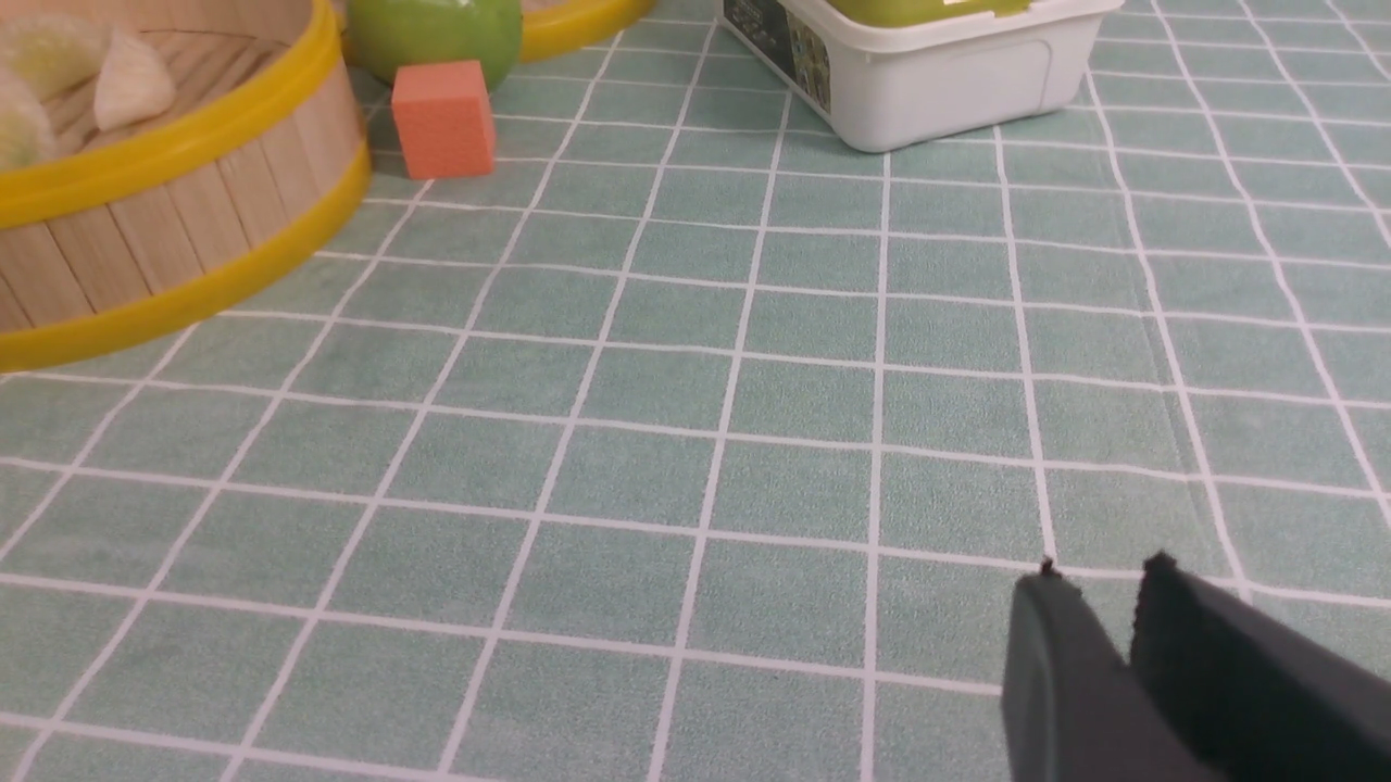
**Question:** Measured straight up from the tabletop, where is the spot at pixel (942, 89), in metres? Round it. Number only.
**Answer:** 0.03

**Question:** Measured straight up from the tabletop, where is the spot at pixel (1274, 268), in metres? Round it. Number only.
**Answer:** 0.00

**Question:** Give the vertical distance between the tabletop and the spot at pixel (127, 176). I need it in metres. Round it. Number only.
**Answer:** 0.06

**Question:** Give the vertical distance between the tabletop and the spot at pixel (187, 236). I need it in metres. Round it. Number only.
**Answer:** 0.03

